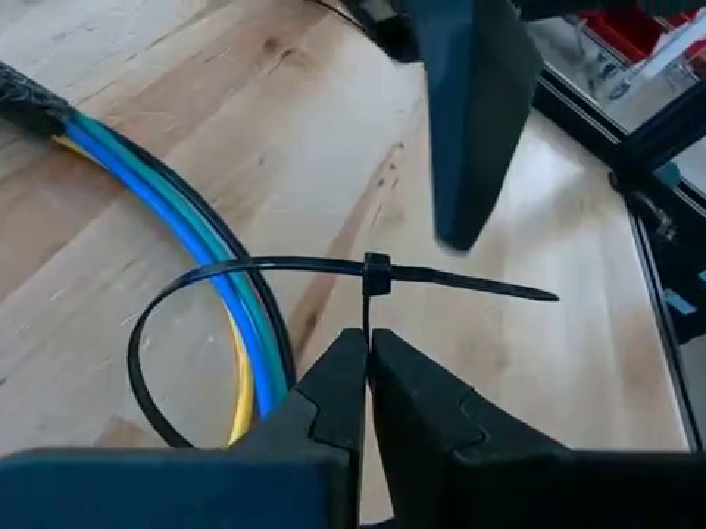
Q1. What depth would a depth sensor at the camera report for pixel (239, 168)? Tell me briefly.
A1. Relative to the camera, pixel (239, 168) sits at a depth of 209 mm.

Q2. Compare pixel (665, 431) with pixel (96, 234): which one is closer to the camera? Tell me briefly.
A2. Of pixel (665, 431) and pixel (96, 234), nearest the camera position is pixel (96, 234).

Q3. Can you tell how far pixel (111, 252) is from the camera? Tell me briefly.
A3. The distance between the lens and pixel (111, 252) is 153 mm.

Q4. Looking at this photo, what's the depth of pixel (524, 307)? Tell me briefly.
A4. The estimated depth of pixel (524, 307) from the camera is 270 mm.

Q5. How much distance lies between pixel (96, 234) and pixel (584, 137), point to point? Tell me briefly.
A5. The straight-line distance between pixel (96, 234) and pixel (584, 137) is 482 mm.

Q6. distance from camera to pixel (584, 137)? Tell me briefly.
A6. The distance between the lens and pixel (584, 137) is 496 mm.

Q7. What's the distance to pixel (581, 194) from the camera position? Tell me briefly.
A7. From the viewpoint of this photo, pixel (581, 194) is 420 mm away.

